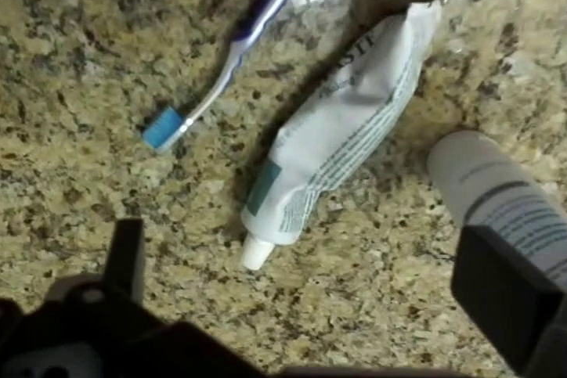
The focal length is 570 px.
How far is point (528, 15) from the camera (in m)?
0.278
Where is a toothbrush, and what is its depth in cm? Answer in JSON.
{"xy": [275, 1], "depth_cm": 26.9}
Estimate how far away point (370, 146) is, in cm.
28.6
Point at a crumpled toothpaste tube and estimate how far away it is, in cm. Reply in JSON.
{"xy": [344, 117], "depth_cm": 28.1}
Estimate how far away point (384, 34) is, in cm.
26.0
